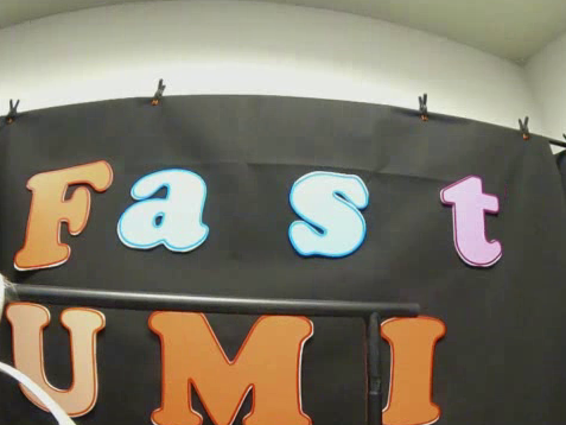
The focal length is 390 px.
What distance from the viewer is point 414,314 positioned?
1.404ft

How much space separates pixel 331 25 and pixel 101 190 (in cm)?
138.6

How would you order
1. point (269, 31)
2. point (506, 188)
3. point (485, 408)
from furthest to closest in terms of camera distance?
point (269, 31) > point (506, 188) > point (485, 408)

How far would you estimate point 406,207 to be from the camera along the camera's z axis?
39.19 inches

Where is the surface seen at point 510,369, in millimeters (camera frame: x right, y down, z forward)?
(623, 467, 802)

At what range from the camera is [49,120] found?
1105 mm

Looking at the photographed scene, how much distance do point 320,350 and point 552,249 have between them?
0.825 m

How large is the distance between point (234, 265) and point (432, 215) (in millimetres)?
554

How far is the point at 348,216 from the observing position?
97.2 centimetres

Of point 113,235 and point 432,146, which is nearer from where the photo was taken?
point 113,235

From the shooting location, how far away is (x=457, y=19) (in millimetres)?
1806

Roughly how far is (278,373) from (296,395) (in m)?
0.074

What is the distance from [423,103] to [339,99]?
27.8 cm

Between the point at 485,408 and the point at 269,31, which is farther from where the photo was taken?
the point at 269,31

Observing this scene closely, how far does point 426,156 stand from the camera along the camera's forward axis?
1082 mm

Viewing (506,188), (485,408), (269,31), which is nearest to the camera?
(485,408)

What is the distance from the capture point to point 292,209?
38.47 inches

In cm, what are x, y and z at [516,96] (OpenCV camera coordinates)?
(122.1, -80.2, 169.8)

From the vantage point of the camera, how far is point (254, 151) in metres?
1.063

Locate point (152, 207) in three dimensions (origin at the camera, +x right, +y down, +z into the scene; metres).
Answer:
(-0.352, -0.029, 0.976)

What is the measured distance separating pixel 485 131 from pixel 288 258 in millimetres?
857

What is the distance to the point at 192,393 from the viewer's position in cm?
76.4

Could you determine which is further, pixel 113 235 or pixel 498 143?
pixel 498 143
